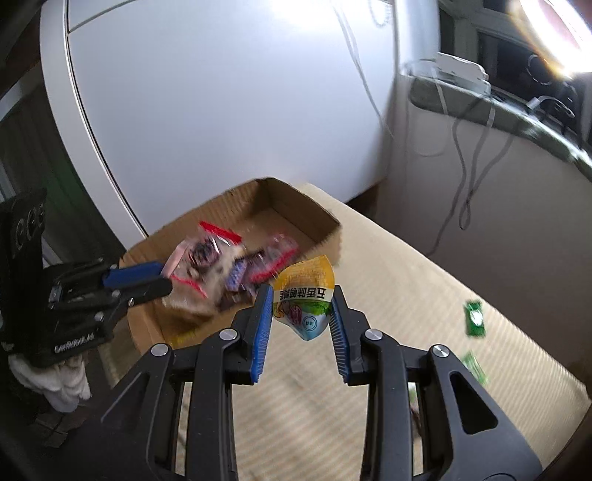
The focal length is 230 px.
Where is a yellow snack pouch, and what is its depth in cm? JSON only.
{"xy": [305, 296], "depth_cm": 10.3}
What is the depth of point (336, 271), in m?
0.28
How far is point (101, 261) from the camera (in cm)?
15.1
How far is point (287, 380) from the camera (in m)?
0.19
